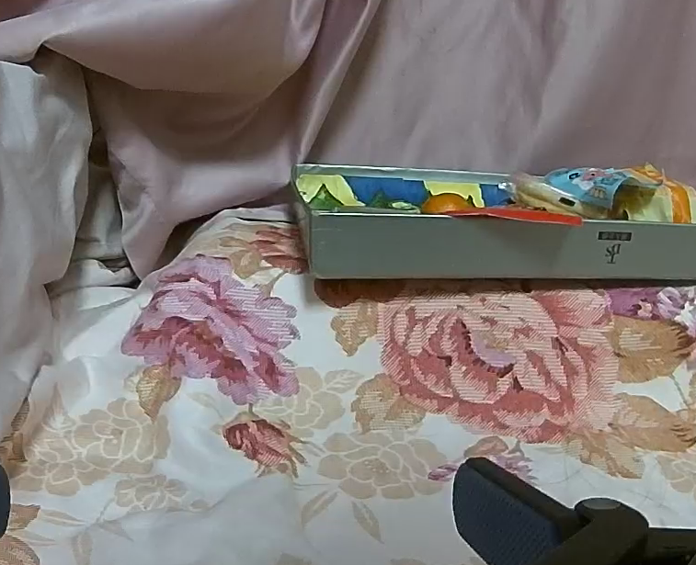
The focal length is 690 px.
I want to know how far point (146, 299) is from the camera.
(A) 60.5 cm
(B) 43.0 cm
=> B
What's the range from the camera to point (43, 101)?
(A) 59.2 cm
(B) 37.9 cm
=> B
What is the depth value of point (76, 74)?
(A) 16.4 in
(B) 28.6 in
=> A
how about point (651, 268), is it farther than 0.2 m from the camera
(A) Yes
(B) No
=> A
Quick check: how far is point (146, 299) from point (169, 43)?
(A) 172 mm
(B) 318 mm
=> A
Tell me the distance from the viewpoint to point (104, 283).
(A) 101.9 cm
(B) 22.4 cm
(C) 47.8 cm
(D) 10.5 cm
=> C
